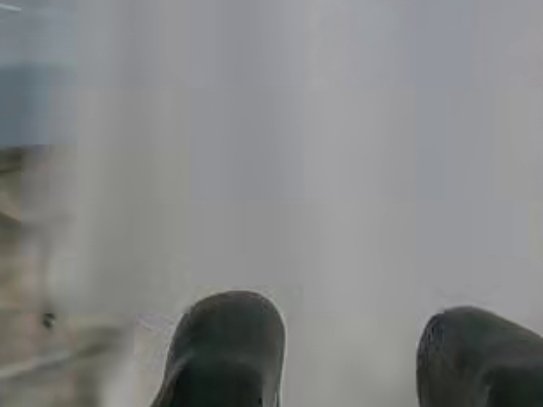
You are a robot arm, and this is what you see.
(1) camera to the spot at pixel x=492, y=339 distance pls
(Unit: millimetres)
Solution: 84 millimetres
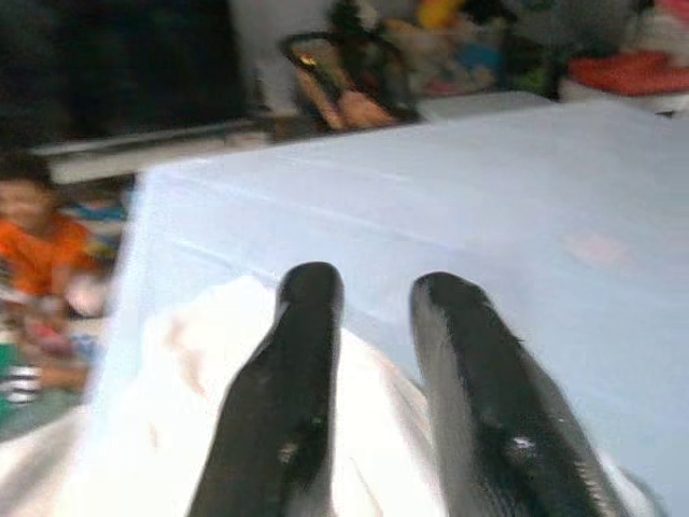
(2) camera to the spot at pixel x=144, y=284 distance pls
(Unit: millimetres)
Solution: 356 millimetres
